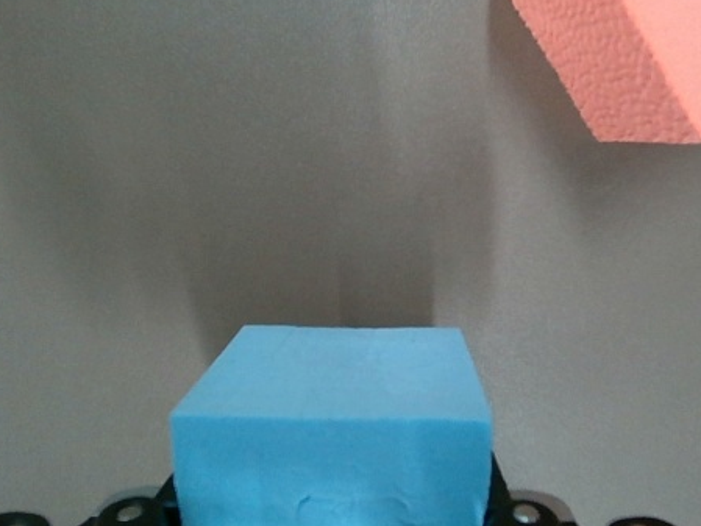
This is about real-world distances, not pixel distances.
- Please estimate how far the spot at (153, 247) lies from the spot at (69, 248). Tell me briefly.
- Best guess: 0.026 m.
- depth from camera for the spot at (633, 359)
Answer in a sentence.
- I'd say 0.194 m.
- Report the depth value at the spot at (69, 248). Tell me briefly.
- Maybe 0.189 m.
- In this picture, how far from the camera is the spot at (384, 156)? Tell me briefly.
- 0.182 m.
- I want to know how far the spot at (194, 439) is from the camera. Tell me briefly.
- 0.111 m.
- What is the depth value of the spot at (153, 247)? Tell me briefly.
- Somewhere near 0.188 m.
